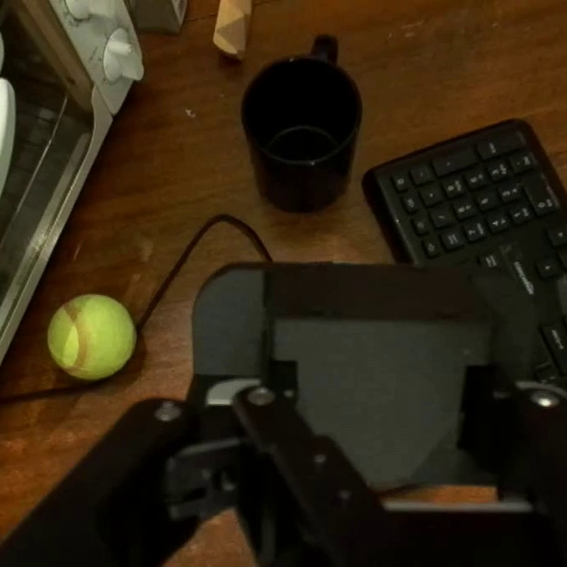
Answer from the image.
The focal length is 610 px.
1. Tell me how wide the tennis ball near column 91, row 336 is. Report lengths in cm.
6.3 centimeters
2. What's the length of the vector from the black mug near column 301, row 125 to the keyboard near column 464, row 192 in cm?
14.0 centimeters
